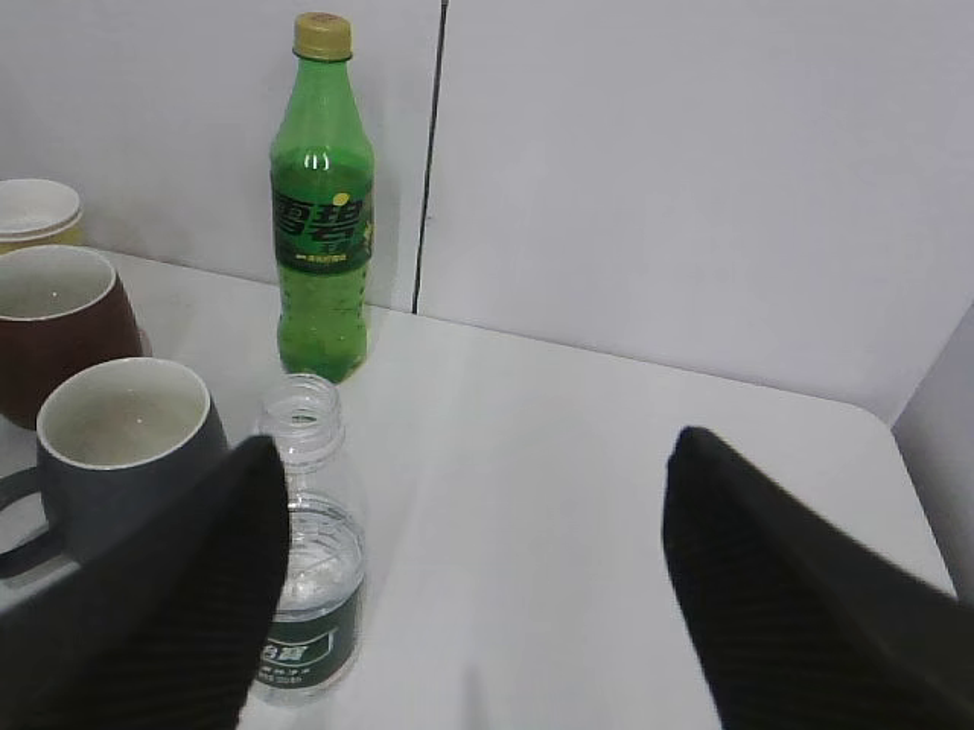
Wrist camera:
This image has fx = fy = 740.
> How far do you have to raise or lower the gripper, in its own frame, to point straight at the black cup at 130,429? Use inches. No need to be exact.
Shift 5 inches down.
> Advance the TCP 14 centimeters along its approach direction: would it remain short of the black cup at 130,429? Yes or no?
Yes
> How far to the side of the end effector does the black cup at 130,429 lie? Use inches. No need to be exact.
About 7 inches left.
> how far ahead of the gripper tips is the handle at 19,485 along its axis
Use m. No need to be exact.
I'd say 0.24 meters.
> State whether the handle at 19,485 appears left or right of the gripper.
Should be left.
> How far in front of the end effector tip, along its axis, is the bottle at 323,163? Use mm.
Something like 342 millimeters.
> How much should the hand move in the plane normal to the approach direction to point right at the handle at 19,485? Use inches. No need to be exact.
It's 10 inches left and 7 inches down in the gripper's frame.
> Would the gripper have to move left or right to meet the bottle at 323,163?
Left!
